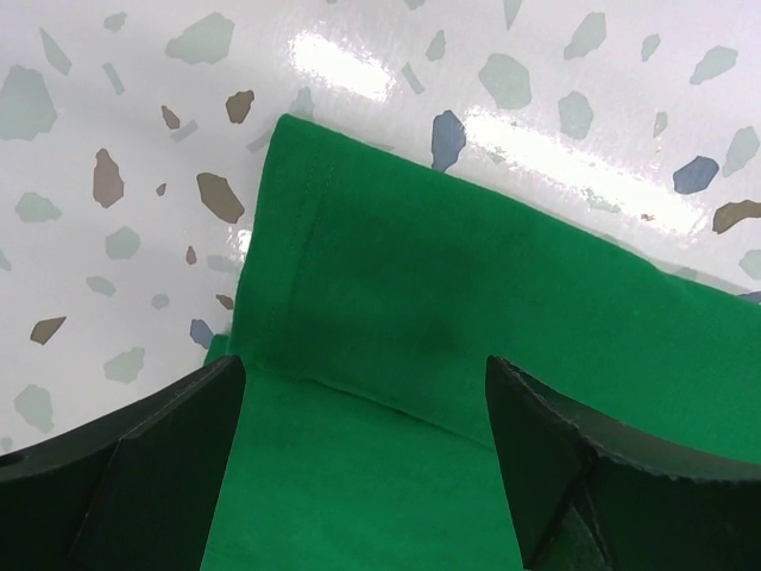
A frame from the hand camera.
- fingertips to the green cloth located at 476,299, forward component along the gripper's pointing direction only in cm? Answer in a sentence.
- Counting only the direction the gripper points, the green cloth located at 476,299 is ahead of the jaw tips by 3.2 cm.
- For the green cloth located at 476,299, what's the left/right correction for the gripper in cm? Answer in a sentence.
- The sideways correction needed to align the end effector with the green cloth located at 476,299 is 4.1 cm to the right.
